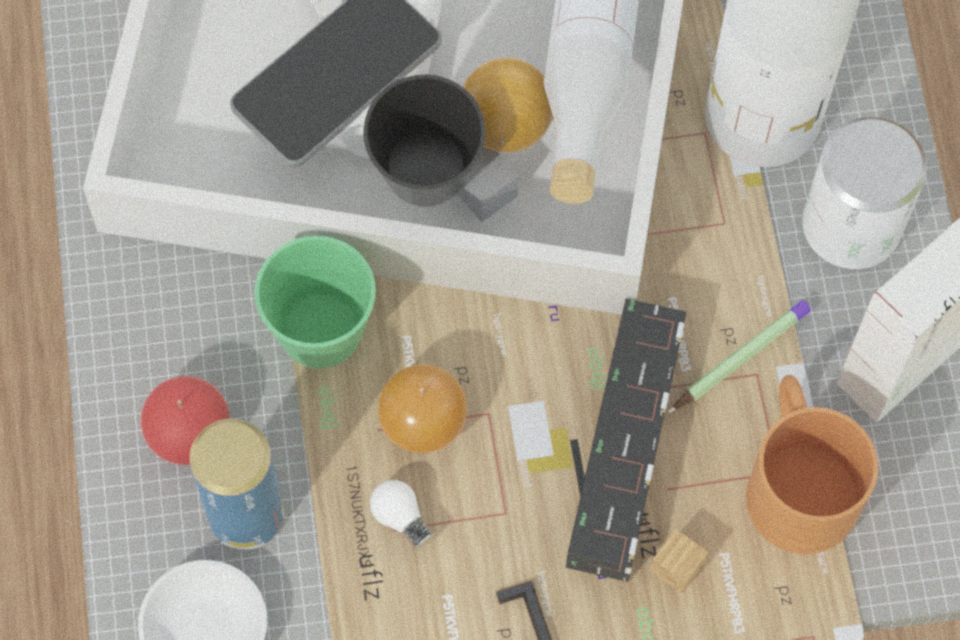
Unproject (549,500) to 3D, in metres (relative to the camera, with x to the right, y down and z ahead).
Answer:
(0.049, 0.128, 1.704)

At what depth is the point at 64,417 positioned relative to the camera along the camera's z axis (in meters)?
2.378

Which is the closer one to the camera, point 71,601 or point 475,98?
point 475,98

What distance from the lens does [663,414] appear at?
5.539ft

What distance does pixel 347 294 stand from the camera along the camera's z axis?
174.2 cm

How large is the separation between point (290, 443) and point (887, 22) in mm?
566

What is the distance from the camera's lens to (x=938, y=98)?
2518 mm

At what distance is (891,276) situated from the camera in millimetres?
1773

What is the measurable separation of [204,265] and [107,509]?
0.648ft

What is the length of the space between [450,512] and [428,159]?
0.846 ft

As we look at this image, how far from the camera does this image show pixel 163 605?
1663 millimetres

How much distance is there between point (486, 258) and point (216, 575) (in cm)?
29.2

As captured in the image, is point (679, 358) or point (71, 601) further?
point (71, 601)

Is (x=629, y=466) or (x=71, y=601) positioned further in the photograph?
(x=71, y=601)

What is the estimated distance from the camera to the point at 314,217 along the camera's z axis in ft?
5.584

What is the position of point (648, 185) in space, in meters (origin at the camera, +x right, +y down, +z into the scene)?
(0.120, -0.096, 1.713)

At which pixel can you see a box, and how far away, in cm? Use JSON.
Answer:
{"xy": [626, 440], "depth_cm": 168.1}

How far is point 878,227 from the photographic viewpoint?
170.1 cm

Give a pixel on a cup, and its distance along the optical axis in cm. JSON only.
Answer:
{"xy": [424, 137], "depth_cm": 175.2}
